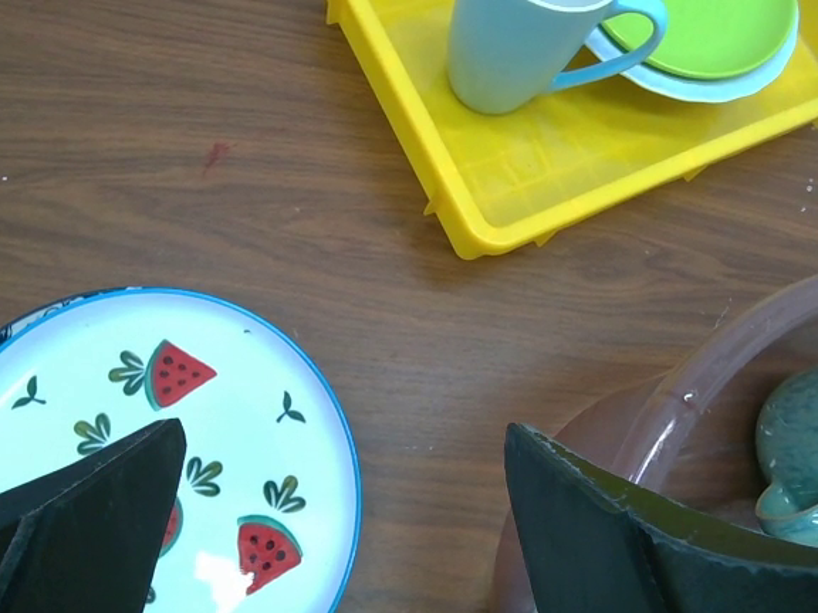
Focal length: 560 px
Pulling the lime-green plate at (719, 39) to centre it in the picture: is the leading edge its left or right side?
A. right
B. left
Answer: B.
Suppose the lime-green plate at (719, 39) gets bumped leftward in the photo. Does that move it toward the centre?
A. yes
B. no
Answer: A.
